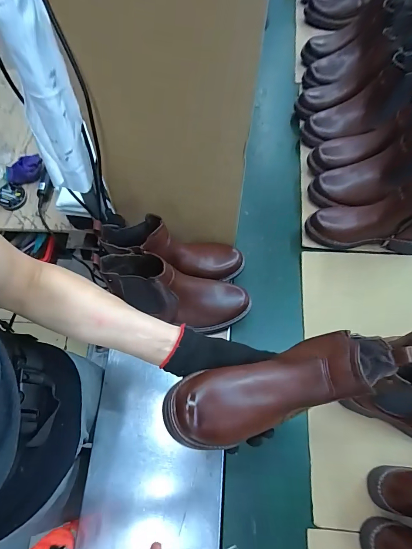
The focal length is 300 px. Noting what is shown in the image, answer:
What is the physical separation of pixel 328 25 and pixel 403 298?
34.54 inches

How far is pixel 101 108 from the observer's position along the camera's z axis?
0.499 meters

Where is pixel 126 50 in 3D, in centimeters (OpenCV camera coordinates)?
(-10.1, -25.3, 43.3)

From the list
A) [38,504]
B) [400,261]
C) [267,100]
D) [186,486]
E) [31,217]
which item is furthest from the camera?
[267,100]

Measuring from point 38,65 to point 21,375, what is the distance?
0.382 meters

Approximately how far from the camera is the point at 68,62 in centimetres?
44.6

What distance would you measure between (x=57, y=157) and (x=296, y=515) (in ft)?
2.308

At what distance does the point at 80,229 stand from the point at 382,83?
29.84 inches

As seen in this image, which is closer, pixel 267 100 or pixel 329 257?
pixel 329 257

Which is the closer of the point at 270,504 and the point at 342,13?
the point at 270,504

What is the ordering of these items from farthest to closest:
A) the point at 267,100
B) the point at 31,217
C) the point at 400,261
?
the point at 267,100, the point at 31,217, the point at 400,261

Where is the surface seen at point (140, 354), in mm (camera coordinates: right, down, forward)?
(-82, 104, 353)

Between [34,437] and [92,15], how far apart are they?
0.478 m

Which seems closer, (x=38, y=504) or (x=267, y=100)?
(x=38, y=504)

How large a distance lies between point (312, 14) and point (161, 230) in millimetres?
1026

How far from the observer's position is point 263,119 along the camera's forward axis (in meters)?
0.956

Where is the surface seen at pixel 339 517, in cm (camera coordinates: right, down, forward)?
(22.1, 40.5, 43.4)

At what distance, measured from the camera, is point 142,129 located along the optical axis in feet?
1.711

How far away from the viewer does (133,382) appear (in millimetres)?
532

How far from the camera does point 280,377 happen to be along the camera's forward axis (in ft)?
1.019

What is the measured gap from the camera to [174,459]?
0.458m

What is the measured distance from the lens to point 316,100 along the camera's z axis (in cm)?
92.6

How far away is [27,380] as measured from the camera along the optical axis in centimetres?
31.7
